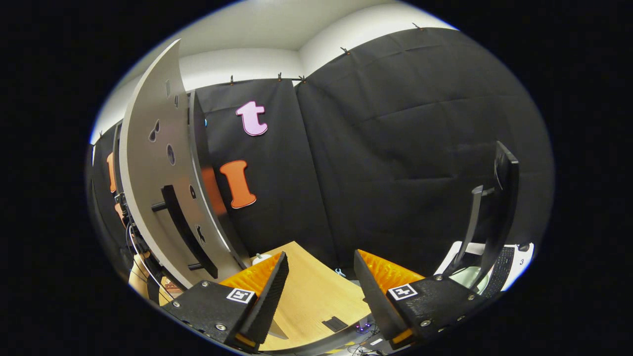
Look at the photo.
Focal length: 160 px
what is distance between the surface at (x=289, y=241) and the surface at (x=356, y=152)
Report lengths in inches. ~9.8 inches.
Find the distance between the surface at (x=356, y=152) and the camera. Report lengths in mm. ~271 millimetres.
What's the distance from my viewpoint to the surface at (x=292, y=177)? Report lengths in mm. ~324 millimetres.
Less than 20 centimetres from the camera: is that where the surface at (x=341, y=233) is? Nope.
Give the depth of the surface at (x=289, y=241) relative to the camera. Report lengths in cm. ~31.8 centimetres.
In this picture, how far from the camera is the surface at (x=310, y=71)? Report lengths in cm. ~47.3 centimetres.
